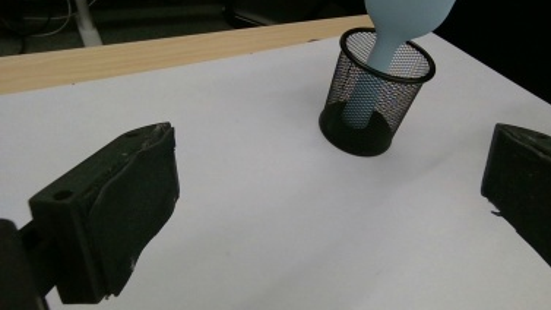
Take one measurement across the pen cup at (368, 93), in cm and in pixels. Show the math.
Actual size ≈ 7.4 cm
Endpoints: (332, 81), (408, 107)
Size in the image = √((408 − 332)² + (107 − 81)²) = 80 px
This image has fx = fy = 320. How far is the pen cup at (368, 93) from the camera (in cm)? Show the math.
Depth = focal length × actual size ÷ size in the image = 320 × 7.4 ÷ 80 = 29.6 cm
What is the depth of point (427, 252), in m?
0.261
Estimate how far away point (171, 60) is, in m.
0.407
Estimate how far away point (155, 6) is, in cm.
178.7
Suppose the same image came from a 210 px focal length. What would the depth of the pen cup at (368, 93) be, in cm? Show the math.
Depth = focal length × actual size ÷ size in the image = 210 × 7.4 ÷ 80 = 19.4 cm
